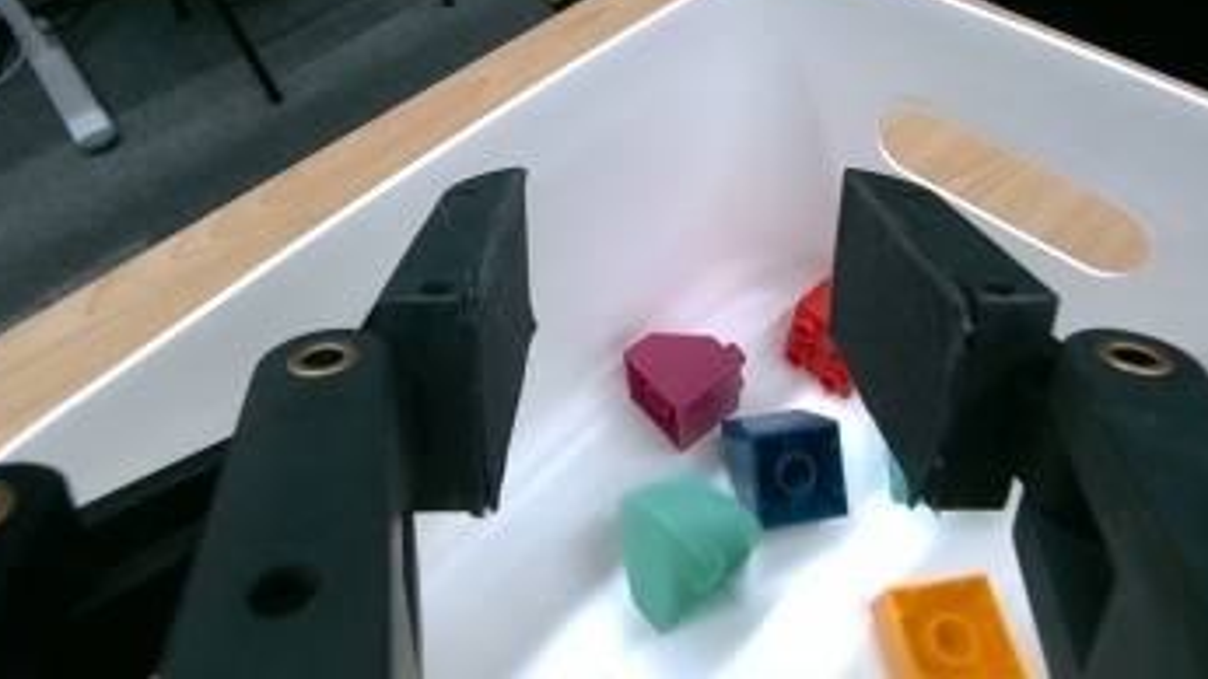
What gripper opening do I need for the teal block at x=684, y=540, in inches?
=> Around 1.6 in.
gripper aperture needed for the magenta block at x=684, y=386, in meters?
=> Around 0.039 m.
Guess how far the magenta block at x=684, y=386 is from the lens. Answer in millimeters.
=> Around 260 mm.
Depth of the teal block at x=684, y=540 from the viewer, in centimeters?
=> Around 22.1 cm.
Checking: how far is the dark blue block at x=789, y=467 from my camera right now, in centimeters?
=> Around 25.1 cm.
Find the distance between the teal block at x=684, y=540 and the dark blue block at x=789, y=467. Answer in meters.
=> Around 0.049 m.
